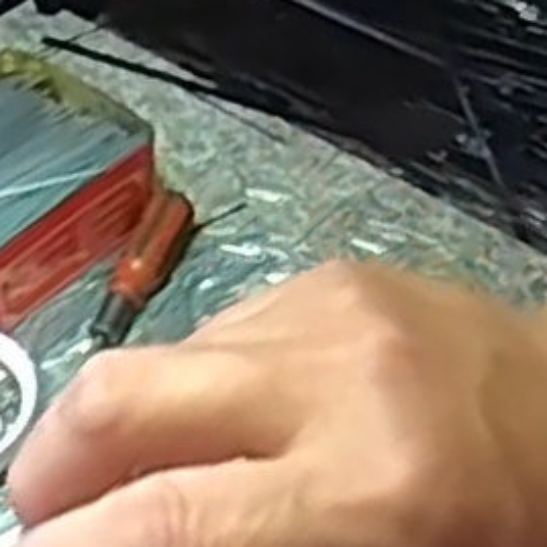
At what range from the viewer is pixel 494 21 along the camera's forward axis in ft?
2.184

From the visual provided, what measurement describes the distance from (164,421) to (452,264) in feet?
1.290

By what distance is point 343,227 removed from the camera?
605 millimetres

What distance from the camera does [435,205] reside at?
61.9 cm

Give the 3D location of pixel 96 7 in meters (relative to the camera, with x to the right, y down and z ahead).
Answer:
(-0.101, -0.153, 0.731)

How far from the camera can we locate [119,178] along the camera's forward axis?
0.572 m

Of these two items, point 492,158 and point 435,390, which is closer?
point 435,390

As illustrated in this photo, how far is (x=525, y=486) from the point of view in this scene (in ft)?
0.726

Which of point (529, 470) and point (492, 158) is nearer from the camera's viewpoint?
point (529, 470)

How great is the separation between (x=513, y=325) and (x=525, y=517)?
42 mm

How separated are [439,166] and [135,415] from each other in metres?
0.451

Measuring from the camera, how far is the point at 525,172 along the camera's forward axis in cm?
63.8

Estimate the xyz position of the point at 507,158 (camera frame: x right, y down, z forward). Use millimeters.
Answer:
(119, -59, 643)

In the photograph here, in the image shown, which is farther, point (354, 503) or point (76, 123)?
point (76, 123)

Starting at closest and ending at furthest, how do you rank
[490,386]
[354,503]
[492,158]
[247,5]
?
1. [354,503]
2. [490,386]
3. [492,158]
4. [247,5]

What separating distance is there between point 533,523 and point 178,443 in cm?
6.4

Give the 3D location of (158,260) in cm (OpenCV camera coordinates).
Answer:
(-5.1, -0.6, 56.1)

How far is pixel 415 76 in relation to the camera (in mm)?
671

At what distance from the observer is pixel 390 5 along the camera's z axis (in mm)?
683

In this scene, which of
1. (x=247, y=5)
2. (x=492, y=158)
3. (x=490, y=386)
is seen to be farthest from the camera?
(x=247, y=5)

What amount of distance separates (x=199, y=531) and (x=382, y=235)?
408 millimetres

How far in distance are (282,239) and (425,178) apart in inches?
3.69

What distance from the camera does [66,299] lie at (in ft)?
1.843
